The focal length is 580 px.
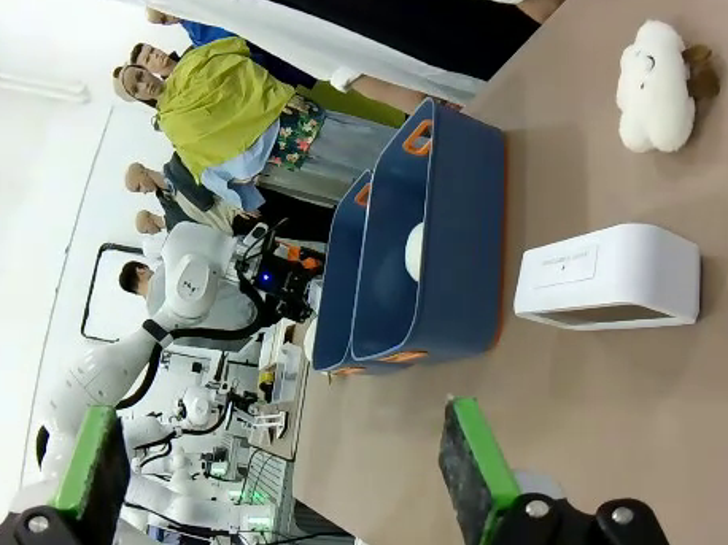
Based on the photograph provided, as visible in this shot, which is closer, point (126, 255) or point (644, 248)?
point (644, 248)

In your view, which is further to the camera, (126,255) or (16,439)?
(126,255)

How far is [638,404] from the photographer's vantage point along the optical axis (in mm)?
358

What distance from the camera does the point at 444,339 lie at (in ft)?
1.76

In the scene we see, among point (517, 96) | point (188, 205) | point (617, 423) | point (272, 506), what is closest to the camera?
point (617, 423)

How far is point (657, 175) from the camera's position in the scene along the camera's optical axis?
0.38 m

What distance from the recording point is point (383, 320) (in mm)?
720

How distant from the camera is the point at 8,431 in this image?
4107 mm

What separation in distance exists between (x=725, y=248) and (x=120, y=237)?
532.9cm

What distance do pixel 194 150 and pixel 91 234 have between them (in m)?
3.26

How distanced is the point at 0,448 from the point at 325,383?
4.30m

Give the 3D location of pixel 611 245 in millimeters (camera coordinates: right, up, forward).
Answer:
(146, 15, 321)

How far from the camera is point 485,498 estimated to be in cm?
10.5

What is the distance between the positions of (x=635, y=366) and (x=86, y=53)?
5484 millimetres

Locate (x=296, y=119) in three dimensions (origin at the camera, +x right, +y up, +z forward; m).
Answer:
(-0.261, 0.597, 2.196)

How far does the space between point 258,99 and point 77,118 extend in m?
3.87

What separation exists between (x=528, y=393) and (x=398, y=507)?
292mm

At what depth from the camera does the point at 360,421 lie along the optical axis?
0.91m

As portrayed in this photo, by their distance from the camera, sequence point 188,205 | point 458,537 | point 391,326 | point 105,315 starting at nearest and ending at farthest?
point 458,537 → point 391,326 → point 188,205 → point 105,315

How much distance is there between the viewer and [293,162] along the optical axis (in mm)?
2305

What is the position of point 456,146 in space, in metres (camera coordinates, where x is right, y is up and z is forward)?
(0.096, 0.128, 0.578)

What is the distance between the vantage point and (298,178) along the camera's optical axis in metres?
2.52

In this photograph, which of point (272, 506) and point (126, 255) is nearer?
point (272, 506)
